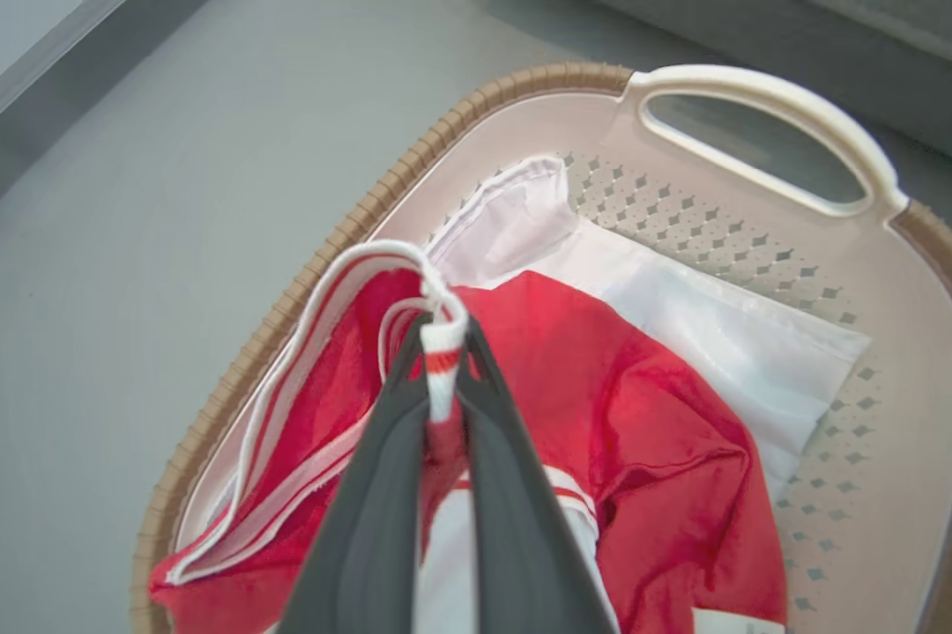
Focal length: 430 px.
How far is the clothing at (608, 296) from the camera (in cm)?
22.0
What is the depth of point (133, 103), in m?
0.431
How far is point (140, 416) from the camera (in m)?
0.341
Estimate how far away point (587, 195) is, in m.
0.264
